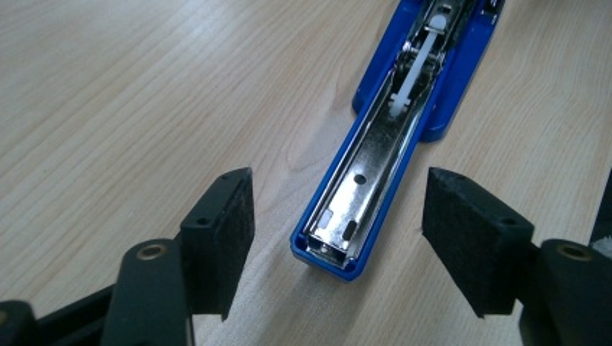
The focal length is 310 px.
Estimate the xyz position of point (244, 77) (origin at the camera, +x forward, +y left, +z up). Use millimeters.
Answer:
(181, 36, 56)

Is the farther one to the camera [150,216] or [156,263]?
[150,216]

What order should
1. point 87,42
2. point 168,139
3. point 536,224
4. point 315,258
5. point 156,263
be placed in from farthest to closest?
point 87,42, point 168,139, point 536,224, point 315,258, point 156,263

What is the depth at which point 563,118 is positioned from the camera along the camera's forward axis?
161 millimetres

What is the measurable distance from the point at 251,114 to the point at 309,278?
0.09 m

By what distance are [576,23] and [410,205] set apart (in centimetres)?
16.5

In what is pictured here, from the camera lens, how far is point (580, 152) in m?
0.15

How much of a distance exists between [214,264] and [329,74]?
13.9 centimetres

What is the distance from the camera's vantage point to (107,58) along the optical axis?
19.1 cm

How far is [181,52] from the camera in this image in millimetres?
191

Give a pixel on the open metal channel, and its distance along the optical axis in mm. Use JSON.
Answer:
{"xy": [364, 192], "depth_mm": 113}

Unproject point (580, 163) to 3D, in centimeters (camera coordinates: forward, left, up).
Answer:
(15.0, -13.2, 0.5)

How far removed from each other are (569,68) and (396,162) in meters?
0.14

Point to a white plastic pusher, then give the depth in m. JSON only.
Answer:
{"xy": [413, 75], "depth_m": 0.133}

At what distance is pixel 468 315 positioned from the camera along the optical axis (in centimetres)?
12.3

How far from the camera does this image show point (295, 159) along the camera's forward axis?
15.6 centimetres

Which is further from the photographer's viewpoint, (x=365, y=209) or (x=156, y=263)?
(x=365, y=209)

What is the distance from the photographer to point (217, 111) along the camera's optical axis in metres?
0.17

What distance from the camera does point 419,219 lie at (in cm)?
14.1
